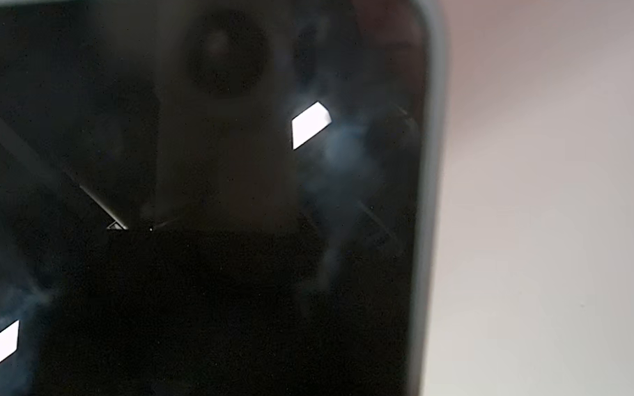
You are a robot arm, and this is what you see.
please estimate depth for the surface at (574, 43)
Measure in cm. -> 28.0 cm
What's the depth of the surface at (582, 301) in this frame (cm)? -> 26.6 cm
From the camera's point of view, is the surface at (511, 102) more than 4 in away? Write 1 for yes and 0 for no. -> 1
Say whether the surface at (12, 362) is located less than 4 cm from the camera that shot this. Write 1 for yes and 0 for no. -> 0
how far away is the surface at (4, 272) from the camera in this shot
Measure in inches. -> 2.6 in
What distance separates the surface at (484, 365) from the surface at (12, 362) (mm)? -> 247 mm
